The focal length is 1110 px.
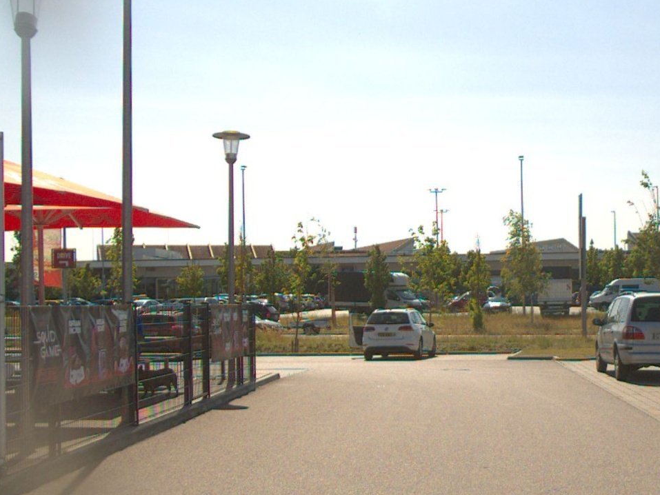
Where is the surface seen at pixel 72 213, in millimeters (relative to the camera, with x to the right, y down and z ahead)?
(-3912, -490, 17603)

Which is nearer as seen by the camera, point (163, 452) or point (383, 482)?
point (383, 482)

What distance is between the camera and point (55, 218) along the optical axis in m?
17.6

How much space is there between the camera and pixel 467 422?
1387 centimetres

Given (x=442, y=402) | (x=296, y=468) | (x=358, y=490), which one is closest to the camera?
(x=358, y=490)

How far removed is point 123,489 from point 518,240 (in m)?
62.8

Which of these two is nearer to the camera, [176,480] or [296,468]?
[176,480]

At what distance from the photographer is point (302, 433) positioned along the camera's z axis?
41.3 ft

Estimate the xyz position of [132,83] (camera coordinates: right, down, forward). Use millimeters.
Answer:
(-2203, -1757, 12922)

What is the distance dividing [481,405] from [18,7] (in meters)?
8.66

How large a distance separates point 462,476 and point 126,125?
224 inches

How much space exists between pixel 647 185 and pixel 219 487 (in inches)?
1351

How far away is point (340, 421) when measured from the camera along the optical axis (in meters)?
13.8

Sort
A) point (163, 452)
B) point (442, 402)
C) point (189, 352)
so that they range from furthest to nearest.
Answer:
point (442, 402) > point (189, 352) > point (163, 452)

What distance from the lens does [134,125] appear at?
42.2 feet

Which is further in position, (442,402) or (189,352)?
(442,402)

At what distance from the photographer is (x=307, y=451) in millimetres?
10999

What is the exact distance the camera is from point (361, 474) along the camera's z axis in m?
9.59

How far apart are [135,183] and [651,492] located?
267 inches

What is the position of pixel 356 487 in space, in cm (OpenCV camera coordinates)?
(22, 184, 893)

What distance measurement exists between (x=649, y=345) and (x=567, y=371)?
3.25 metres

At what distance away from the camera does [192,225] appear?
63.4 feet

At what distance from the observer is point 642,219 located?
40.8m
